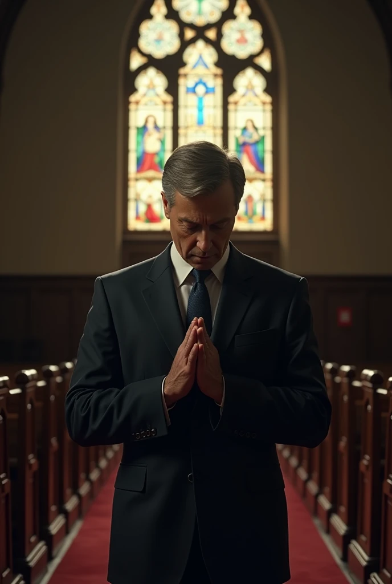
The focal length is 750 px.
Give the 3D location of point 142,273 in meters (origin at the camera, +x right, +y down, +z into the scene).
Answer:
(-0.13, -0.04, 1.83)

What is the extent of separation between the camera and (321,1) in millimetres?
11953

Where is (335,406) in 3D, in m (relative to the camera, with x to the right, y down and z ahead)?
(1.06, 0.87, 5.72)

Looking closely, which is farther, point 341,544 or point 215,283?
point 341,544

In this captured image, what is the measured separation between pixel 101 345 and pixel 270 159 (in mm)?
11013

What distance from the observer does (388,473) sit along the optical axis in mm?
3902

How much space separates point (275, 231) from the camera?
12203 mm

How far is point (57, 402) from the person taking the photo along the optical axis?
568 cm

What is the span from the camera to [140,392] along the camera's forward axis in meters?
1.62

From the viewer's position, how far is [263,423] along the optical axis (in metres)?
1.61

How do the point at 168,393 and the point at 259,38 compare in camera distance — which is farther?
the point at 259,38

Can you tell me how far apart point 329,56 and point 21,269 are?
231 inches

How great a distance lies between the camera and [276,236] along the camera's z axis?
40.0 feet

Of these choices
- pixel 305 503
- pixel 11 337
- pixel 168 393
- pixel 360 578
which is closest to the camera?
pixel 168 393

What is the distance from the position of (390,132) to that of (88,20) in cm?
507

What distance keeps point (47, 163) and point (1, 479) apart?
28.6 ft

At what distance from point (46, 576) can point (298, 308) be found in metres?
3.38

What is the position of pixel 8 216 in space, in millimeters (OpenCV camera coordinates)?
(-2894, -1167, 11641)

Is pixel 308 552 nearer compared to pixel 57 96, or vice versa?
pixel 308 552

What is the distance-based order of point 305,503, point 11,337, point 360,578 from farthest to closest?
point 11,337 → point 305,503 → point 360,578

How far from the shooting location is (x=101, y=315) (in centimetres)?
177

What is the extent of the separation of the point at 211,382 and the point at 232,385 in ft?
0.15

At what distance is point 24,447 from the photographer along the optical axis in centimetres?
438
